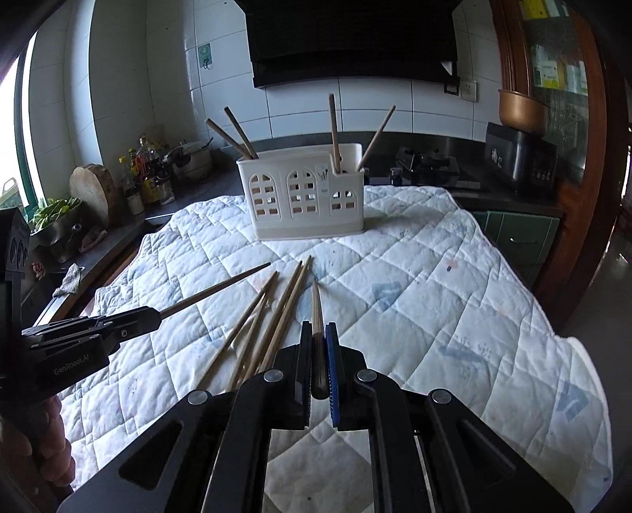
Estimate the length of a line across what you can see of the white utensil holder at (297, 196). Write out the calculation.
Real size: about 18.8 cm
Edge pixels: (245, 197), (363, 187)
Apparent size = sqrt((363 - 245)^2 + (197 - 187)^2) = 118 px
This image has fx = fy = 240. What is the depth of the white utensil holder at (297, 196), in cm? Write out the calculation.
Depth = focal length * real size / apparent size = 240 * 18.8 / 118 = 38.2 cm
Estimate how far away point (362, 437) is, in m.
0.156
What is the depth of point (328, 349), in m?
0.101
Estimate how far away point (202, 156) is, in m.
0.928
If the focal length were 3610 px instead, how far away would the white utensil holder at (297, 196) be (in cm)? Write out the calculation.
Depth = focal length * real size / apparent size = 3610 * 18.8 / 118 = 575.2 cm
